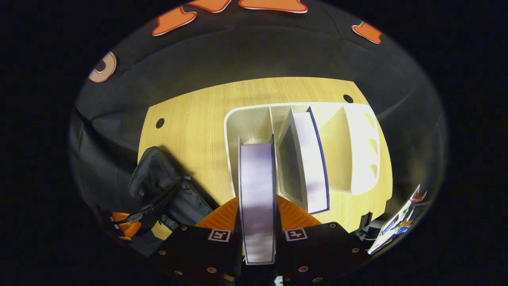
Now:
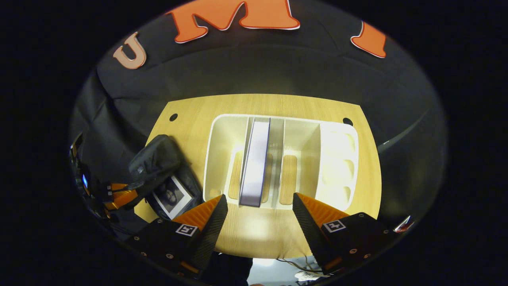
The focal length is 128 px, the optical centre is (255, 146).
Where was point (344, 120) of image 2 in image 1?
[344, 97]
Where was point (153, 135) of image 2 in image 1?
[143, 149]
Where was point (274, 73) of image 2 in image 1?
[272, 56]
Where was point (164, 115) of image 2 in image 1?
[148, 123]
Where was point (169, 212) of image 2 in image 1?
hidden
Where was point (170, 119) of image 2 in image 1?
[157, 126]
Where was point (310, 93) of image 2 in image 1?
[308, 74]
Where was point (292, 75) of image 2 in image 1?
[291, 57]
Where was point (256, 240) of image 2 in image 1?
hidden
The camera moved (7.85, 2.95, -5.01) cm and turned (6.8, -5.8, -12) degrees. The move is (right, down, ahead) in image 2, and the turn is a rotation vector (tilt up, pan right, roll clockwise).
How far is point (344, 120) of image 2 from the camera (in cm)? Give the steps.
Match in image 1: (344, 97)
Lens distortion: too large to triangulate
Depth by eye: about 43.8 cm
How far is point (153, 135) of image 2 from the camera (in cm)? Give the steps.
Match in image 1: (143, 149)
Lens distortion: too large to triangulate
Depth by eye: about 53.9 cm
